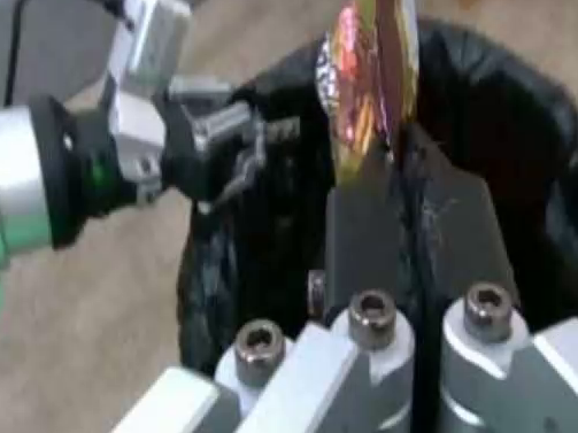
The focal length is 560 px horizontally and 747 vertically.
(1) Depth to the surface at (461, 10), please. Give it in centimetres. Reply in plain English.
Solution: In this image, the depth of the surface at (461, 10) is roughly 88.2 centimetres.
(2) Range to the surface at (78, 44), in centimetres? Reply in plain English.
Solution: From the lens, the surface at (78, 44) is about 92.8 centimetres away.
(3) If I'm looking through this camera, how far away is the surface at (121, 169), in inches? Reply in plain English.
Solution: The surface at (121, 169) is at a depth of 13.0 inches.
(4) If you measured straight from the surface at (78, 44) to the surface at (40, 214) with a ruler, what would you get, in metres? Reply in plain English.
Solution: The surface at (40, 214) lies at a distance from the surface at (78, 44) of about 0.673 metres.
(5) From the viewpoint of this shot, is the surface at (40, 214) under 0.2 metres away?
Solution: No
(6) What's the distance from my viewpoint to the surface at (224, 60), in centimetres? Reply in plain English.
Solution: The camera sees the surface at (224, 60) at a depth of 94.1 centimetres.
